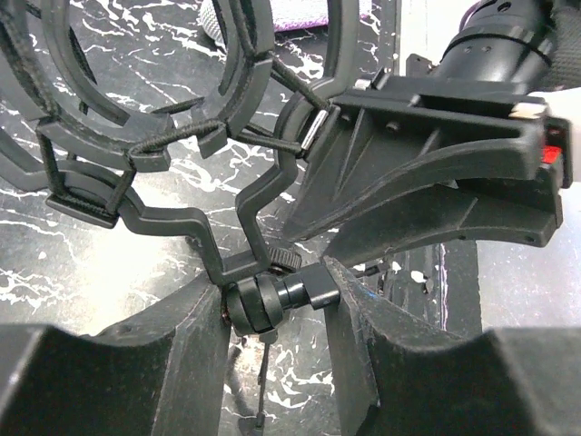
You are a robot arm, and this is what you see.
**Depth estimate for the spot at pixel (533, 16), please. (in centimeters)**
around 16.4 centimetres

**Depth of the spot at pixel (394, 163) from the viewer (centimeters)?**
around 16.6 centimetres

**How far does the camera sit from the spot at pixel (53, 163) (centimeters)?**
around 8.2 centimetres

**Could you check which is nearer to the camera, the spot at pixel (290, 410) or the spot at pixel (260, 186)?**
the spot at pixel (260, 186)

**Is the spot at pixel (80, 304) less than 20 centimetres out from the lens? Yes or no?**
no

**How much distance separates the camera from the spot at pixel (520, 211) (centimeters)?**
around 17.7 centimetres

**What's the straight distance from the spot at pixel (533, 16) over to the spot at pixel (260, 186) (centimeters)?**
around 16.2 centimetres

